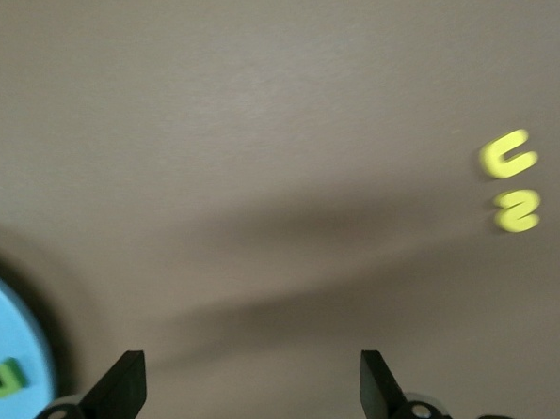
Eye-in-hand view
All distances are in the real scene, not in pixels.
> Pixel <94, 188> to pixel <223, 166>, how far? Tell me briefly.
distance from pixel <94, 188> to pixel <223, 166> is roughly 8.5 cm
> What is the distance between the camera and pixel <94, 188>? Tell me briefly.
From the lens, pixel <94, 188> is about 23.1 cm away.
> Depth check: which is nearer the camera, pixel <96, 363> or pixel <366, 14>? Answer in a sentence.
Of the two, pixel <96, 363> and pixel <366, 14>, the one nearest the camera is pixel <366, 14>.
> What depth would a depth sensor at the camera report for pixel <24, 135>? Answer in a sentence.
The estimated depth of pixel <24, 135> from the camera is 22.8 cm.
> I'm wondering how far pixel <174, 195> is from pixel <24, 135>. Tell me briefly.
The distance of pixel <24, 135> from pixel <174, 195> is about 10.2 cm.
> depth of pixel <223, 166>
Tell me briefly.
From the lens, pixel <223, 166> is about 22.5 cm away.
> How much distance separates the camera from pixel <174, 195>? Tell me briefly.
Measured from the camera, pixel <174, 195> is 22.9 cm away.
